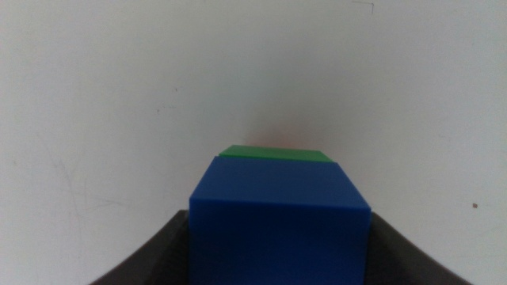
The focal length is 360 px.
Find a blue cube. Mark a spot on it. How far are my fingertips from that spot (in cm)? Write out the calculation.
Where the fingertips would meet: pixel (270, 240), depth ≈ 11.9 cm
Blue cube: pixel (280, 213), depth ≈ 10.5 cm
Ahead = object depth - fingertip depth = 10.5 - 11.9 = -1.4 cm
Right of the fingertips ≈ 0.2 cm
Down from the fingertips ≈ -1.2 cm
Distance = √(ahead² + right² + down²) = √((-1.4)² + 0.2² + (-1.2)²) = 1.9 cm
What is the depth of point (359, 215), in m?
0.105
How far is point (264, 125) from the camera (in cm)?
24.6
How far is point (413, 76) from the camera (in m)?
0.243
